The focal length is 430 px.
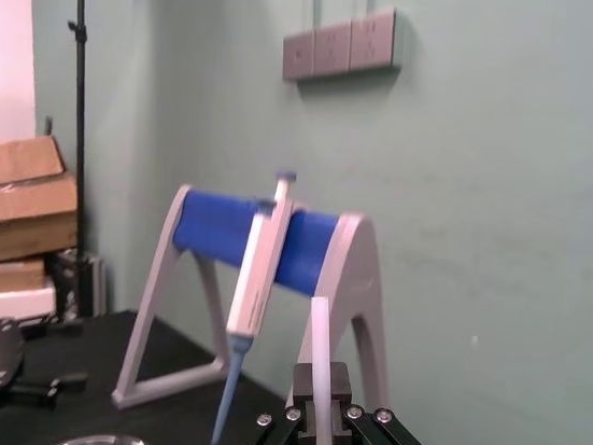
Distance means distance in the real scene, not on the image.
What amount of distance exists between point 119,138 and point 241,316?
1.369 meters

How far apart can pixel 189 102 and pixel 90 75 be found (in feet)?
2.552

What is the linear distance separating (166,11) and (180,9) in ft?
0.284

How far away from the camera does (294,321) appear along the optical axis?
921mm

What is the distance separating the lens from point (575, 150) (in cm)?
55.2

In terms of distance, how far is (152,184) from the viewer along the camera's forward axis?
54.07 inches

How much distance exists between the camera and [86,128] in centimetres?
175.7

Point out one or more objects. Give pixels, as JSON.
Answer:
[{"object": "stirring rod", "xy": [320, 371]}]

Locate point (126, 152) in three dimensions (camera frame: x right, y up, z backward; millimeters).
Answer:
(-605, 249, -1500)

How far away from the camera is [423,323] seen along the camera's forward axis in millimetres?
717

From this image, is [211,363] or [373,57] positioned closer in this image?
[211,363]

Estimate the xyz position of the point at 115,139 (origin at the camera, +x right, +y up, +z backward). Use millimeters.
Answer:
(-670, 307, -1561)

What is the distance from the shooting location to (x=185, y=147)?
3.991 feet

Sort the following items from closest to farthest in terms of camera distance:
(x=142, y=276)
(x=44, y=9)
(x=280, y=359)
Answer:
(x=280, y=359)
(x=142, y=276)
(x=44, y=9)

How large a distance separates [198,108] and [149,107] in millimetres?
297

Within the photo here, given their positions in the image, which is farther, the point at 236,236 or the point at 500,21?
the point at 500,21

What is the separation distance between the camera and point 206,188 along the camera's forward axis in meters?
1.155

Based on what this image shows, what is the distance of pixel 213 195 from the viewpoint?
19.30 inches
